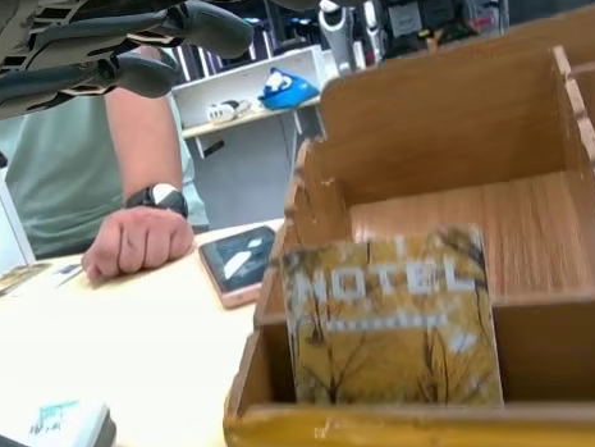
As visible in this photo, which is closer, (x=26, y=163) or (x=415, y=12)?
(x=26, y=163)

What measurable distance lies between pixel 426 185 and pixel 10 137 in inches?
31.39

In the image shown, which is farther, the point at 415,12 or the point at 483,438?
the point at 415,12

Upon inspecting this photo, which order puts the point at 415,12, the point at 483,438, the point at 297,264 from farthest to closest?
the point at 415,12 > the point at 297,264 > the point at 483,438

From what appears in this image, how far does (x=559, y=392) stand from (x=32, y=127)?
88.3cm

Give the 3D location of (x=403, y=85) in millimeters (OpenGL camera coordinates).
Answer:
(43, 57, -238)

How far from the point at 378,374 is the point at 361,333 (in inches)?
0.44

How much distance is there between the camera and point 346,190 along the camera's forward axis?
25.9 centimetres

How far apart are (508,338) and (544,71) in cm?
13.0

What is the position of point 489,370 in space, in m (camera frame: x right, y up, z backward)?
(0.046, -0.035, -0.136)

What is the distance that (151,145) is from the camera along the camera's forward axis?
640mm

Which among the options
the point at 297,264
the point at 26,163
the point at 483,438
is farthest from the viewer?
the point at 26,163

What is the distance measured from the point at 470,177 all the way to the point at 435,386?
0.128 metres

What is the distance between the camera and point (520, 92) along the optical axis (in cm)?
23.0

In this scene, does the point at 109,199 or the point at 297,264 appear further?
the point at 109,199

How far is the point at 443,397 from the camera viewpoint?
139 mm

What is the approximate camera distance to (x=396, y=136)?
9.70 inches

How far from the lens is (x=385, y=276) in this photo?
5.69 inches

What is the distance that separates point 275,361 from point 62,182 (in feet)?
2.677

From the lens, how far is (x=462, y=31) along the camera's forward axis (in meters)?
2.010

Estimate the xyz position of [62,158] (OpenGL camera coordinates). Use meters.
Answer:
(-0.382, 0.106, -0.864)

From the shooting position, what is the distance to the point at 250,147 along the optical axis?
3166 millimetres

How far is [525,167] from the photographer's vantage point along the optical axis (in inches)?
9.44
